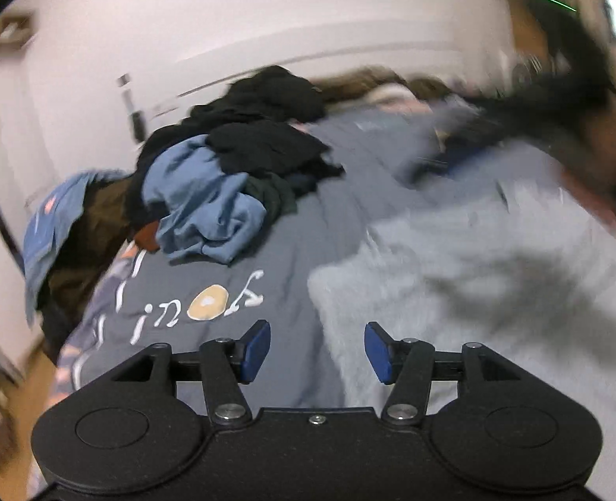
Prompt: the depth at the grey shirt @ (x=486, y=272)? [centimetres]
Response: Depth: 27.2 centimetres.

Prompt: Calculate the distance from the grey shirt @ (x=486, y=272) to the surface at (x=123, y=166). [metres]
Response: It comes to 1.864 metres.

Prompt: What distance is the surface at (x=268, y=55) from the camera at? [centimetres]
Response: Estimated at 127.7 centimetres.

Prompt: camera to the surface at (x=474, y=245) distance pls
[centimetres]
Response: Close to 31.4 centimetres.

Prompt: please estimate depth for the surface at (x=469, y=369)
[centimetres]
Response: Maybe 7.4 centimetres.

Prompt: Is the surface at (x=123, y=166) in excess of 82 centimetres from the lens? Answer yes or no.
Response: yes

